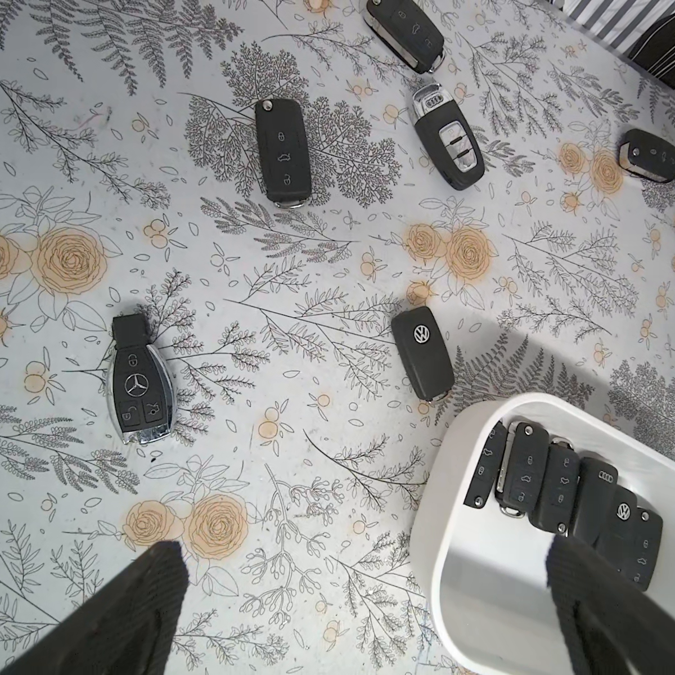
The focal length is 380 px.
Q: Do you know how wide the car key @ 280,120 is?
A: Roughly 0.034 metres
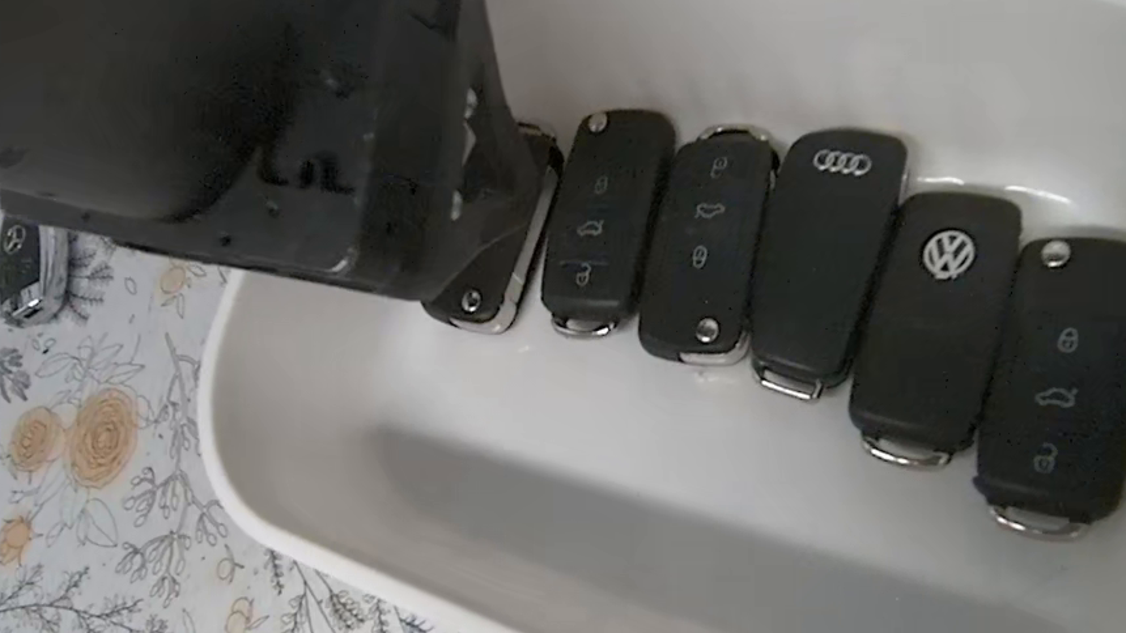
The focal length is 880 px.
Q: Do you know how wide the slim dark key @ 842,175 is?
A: Roughly 0.032 metres
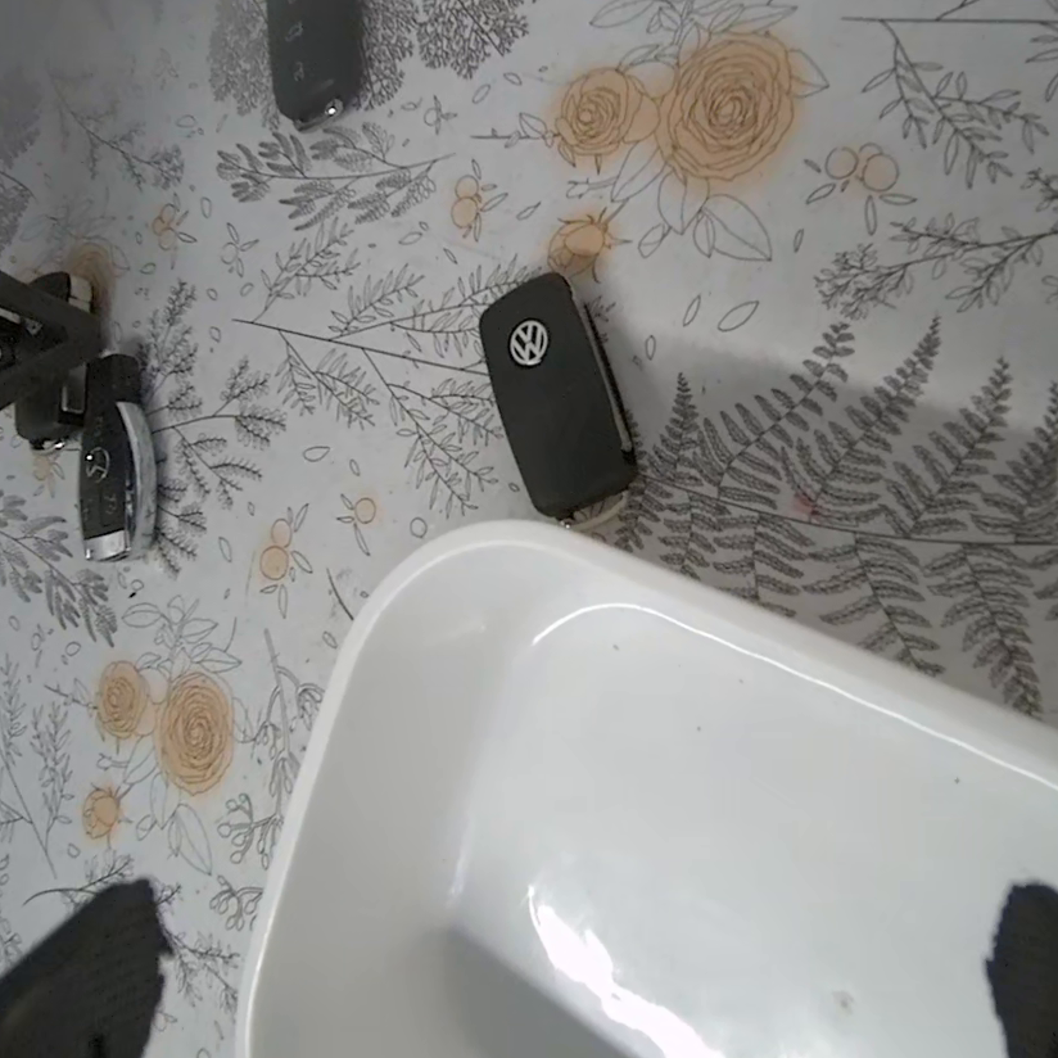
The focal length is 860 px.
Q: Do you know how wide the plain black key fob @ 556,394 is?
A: Roughly 0.034 metres
